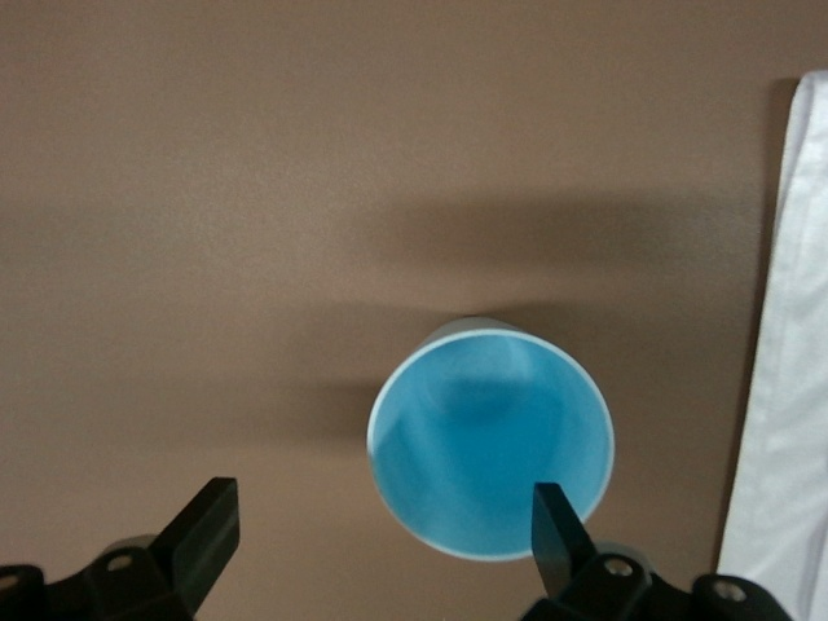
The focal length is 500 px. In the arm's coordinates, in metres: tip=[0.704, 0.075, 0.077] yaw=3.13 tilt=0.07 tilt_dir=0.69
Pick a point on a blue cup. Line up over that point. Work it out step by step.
Blue cup: pixel (489, 413)
Going straight down, the gripper lands at: (386, 505)
Gap right in the image ≈ 0.040 m
Gap up in the image ≈ 0.005 m
Image right, in the arm's axes = (cos(yaw), sin(yaw)) = (cos(3.13), sin(3.13)) = (-1.000, 0.012)
Image up, in the arm's axes = (-sin(yaw), cos(yaw)) = (-0.012, -1.000)
Move = gap right × image right + gap up × image up = 0.040 × (-1.000, 0.012) + 0.005 × (-0.012, -1.000) = (-0.040, -0.005) m
New position = tip + move = (0.704, 0.075) + (-0.040, -0.005) = (0.664, 0.070) m
Length of the move = √((-0.040)² + (-0.005)²) = 0.040 m
Lined up already (within 0.02 m)? 0.040 ≥ 0.02, so no
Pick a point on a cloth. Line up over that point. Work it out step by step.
Cloth: pixel (774, 544)
Going straight down, the gripper lands at: (386, 505)
Gap right in the image ≈ 0.178 m
Gap up in the image ≈ -0.060 m
Image right, in the arm's axes = (cos(yaw), sin(yaw)) = (cos(3.13), sin(3.13)) = (-1.000, 0.012)
Image up, in the arm's axes = (-sin(yaw), cos(yaw)) = (-0.012, -1.000)
Move = gap right × image right + gap up × image up = 0.178 × (-1.000, 0.012) + (-0.060) × (-0.012, -1.000) = (-0.177, 0.062) m
New position = tip + move = (0.704, 0.075) + (-0.177, 0.062) = (0.527, 0.137) m
Length of the move = √((-0.177)² + 0.062²) = 0.188 m
Lined up already (within 0.02 m)? 0.188 ≥ 0.02, so no
